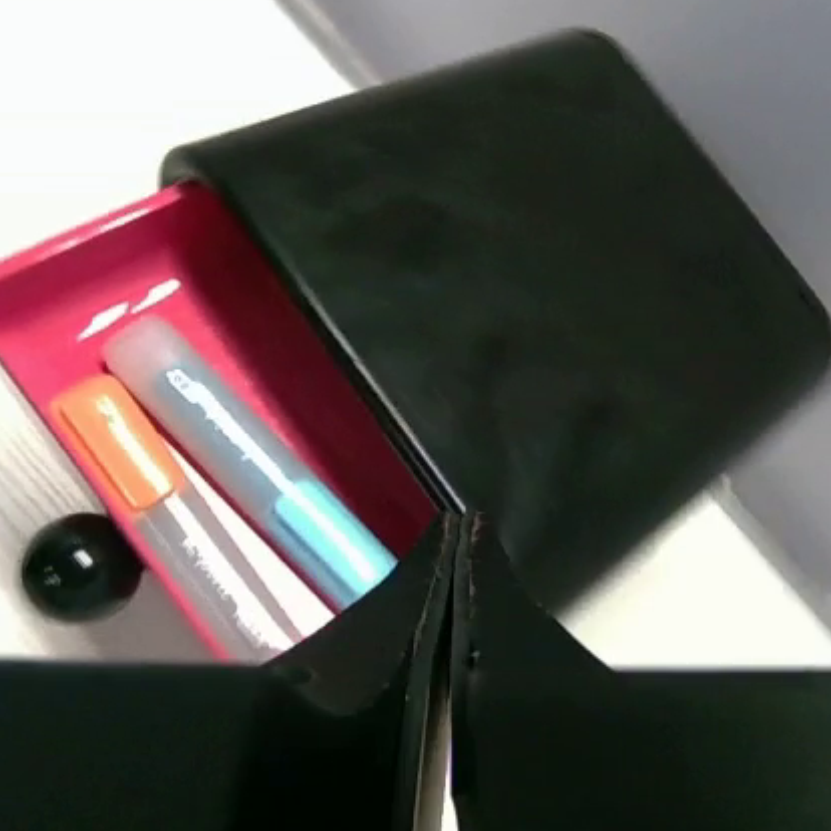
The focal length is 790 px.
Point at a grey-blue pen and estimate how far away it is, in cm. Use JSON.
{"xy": [215, 428], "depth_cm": 24.2}
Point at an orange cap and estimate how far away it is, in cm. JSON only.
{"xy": [99, 412], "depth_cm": 22.7}
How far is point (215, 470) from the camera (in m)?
0.242
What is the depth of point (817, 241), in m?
0.382
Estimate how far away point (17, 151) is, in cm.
40.1
